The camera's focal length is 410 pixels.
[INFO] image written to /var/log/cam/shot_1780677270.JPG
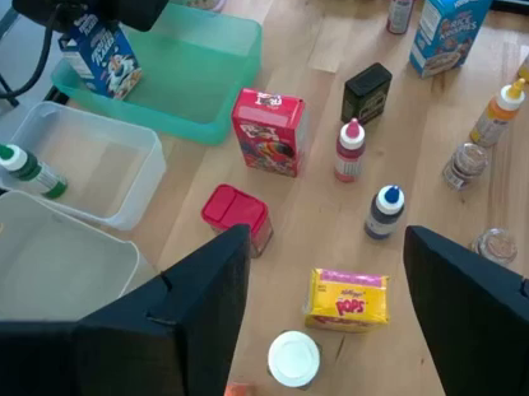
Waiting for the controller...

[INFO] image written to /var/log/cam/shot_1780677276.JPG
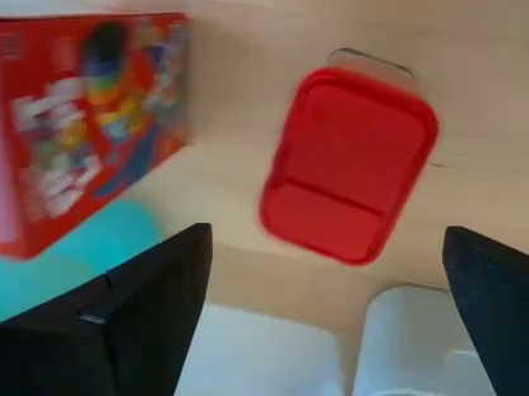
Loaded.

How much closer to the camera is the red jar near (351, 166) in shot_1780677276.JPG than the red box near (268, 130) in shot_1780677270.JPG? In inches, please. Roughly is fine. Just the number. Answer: 13
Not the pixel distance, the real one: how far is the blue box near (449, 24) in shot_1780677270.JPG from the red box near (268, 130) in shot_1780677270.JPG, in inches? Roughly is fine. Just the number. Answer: 11
